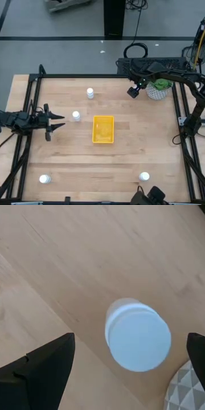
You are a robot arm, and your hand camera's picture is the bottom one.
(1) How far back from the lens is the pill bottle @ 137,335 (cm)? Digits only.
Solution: 9.9
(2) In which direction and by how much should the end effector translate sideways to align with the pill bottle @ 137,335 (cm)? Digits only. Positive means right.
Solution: +0.3
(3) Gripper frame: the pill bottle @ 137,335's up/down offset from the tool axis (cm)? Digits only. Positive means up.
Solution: +0.7
